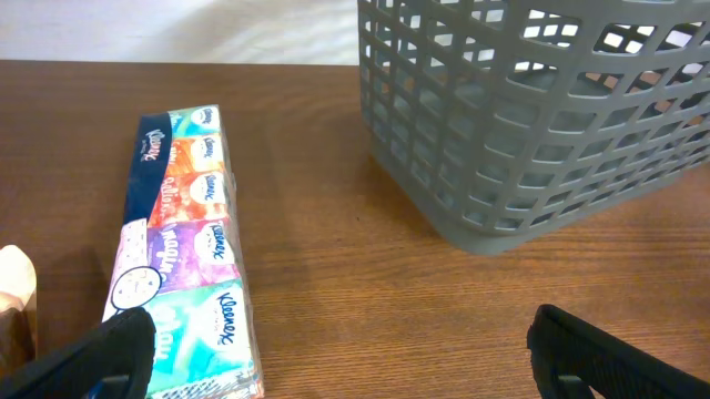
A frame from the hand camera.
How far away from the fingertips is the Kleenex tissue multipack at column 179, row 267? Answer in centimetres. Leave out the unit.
15.2
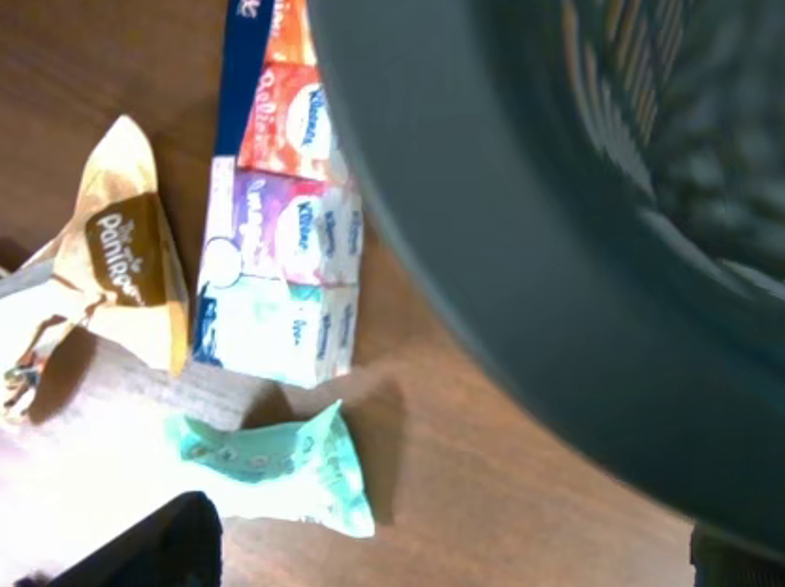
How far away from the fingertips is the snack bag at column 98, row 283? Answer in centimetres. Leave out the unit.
34.0
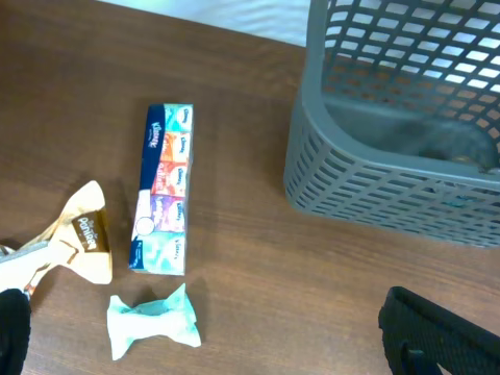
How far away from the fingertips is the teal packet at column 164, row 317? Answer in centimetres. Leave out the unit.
37.0
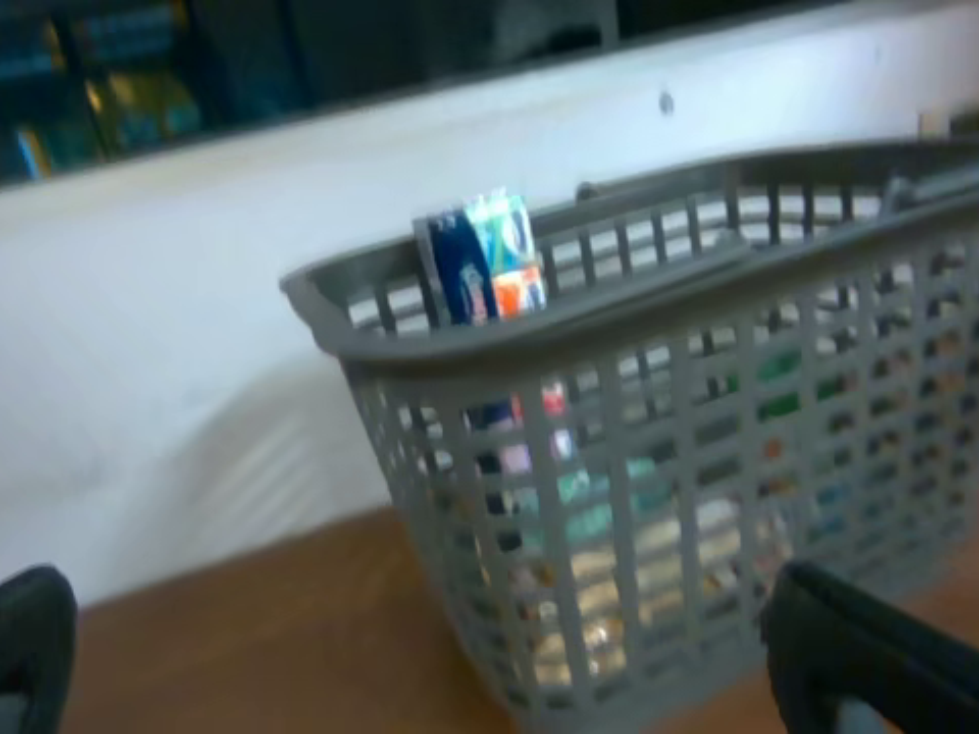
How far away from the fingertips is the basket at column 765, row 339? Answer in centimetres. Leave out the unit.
25.7
